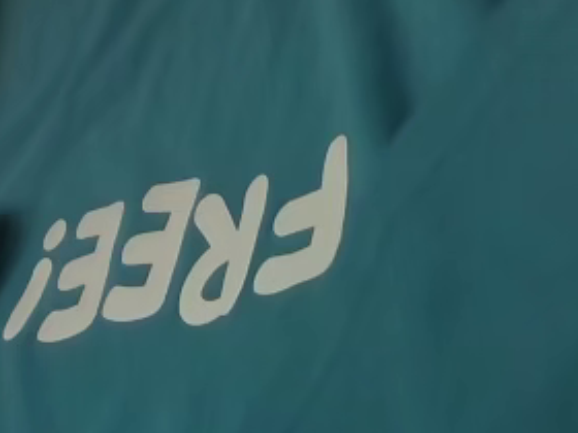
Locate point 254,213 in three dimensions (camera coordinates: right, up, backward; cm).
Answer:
(-1.1, 0.1, -38.8)

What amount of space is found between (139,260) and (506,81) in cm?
15.2

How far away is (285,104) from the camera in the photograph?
0.41 metres

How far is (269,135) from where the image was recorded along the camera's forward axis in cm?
40.4

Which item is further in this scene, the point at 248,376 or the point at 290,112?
the point at 290,112

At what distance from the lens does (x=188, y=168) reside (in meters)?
0.43

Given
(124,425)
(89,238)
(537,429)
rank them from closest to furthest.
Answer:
(537,429) < (124,425) < (89,238)

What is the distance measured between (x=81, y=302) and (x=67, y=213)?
0.05 m

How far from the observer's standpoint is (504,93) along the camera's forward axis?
32.7cm

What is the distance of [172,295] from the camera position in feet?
1.31

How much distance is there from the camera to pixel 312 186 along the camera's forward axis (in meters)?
0.37

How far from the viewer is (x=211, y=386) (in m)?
0.36

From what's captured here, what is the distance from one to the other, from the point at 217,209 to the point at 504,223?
12.6 centimetres

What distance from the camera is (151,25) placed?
505 mm

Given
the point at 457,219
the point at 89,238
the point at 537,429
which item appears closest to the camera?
the point at 537,429

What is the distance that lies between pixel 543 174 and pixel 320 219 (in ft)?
0.26

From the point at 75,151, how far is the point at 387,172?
0.19m

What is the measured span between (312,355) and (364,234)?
3.6 cm

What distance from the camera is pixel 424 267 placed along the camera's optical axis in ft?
1.04

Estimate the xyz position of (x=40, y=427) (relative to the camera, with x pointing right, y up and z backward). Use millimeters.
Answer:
(-85, -72, -421)

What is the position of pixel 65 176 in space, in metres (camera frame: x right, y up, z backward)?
(-0.089, 0.016, -0.500)

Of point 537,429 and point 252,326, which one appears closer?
point 537,429
